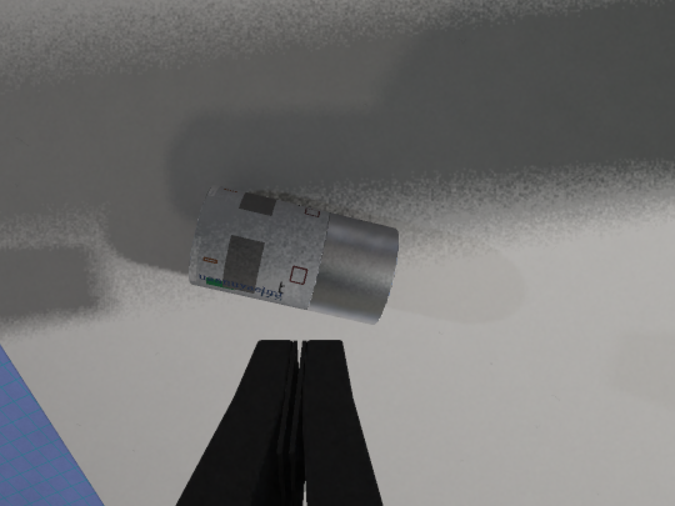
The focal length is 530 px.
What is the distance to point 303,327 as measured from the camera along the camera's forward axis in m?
0.203

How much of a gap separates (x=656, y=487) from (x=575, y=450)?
45 mm

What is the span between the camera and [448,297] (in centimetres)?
19.8

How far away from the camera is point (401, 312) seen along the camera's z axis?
0.200 m

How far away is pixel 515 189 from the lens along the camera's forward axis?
182 mm

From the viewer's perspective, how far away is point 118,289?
19.7 cm

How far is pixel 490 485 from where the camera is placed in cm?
23.3

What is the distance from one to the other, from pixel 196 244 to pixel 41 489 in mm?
165

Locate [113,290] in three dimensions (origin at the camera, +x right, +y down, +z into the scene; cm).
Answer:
(-8.4, 1.4, 19.7)

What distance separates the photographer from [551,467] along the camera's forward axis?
0.752ft

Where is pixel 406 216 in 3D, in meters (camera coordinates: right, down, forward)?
(0.024, -0.013, 0.186)

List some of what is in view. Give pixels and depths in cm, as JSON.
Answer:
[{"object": "battery", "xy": [293, 255], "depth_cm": 15.7}]

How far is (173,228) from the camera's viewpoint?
188 millimetres
